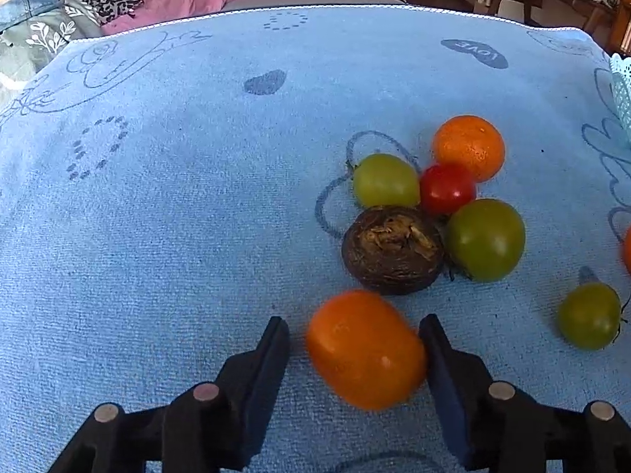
Tell me the distance between the red tomato at (447,186) and the blue cloth at (159,196). In m, please. Return JSON. -> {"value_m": 0.143}
How wide should I open the fingers to get around the dark brown wrinkled fruit at (393,252) (m)? Return JSON. -> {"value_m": 0.040}
Which is further off, the dark brown wrinkled fruit at (393,252) or the red tomato at (447,186)? Return JSON. -> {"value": "red tomato"}
